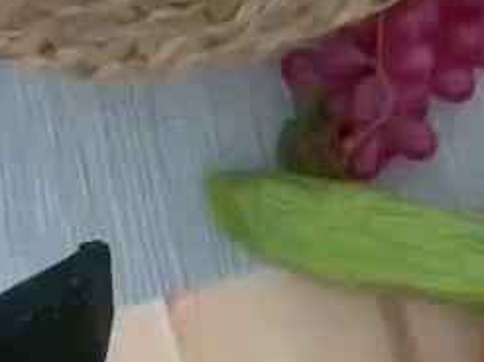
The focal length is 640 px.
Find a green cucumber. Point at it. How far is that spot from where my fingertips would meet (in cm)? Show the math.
Where the fingertips would meet: pixel (338, 267), depth ~ 10.9 cm
Green cucumber: pixel (327, 227), depth ~ 23.3 cm
Ahead = object depth - fingertip depth = 23.3 - 10.9 = 12.4 cm
Right of the fingertips ~ 0.8 cm
Down from the fingertips ~ 0.6 cm
Distance = sqrt(ahead**2 + right**2 + down**2) = sqrt(12.4**2 + 0.8**2 + 0.6**2) = 12.4 cm
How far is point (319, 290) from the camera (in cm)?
26.6
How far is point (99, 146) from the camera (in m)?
0.283
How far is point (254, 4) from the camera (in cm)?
17.0
